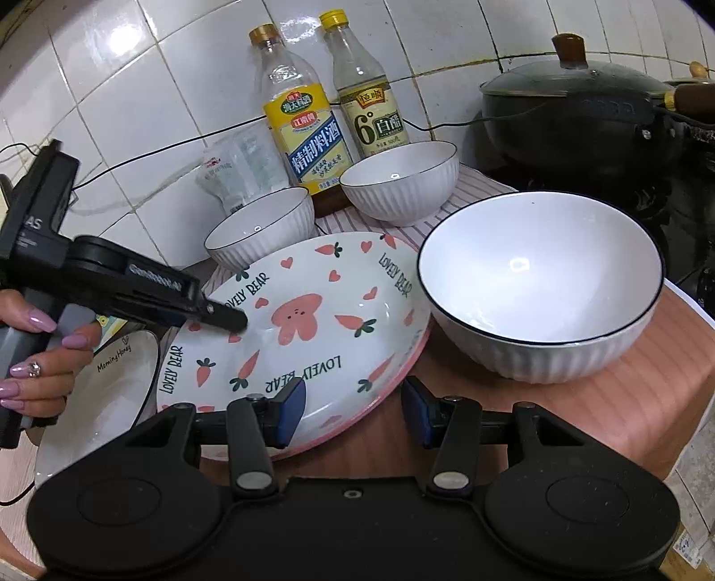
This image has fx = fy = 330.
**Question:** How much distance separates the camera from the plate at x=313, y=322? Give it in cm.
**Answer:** 23.6 cm

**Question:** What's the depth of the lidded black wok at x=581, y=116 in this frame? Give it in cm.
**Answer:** 20.0 cm

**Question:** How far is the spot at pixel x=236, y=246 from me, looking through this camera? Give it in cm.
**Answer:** 27.4 cm

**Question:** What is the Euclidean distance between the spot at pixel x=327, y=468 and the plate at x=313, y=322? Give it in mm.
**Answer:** 111 mm

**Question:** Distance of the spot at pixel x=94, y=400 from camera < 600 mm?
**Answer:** yes

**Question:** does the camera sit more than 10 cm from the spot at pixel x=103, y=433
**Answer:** yes

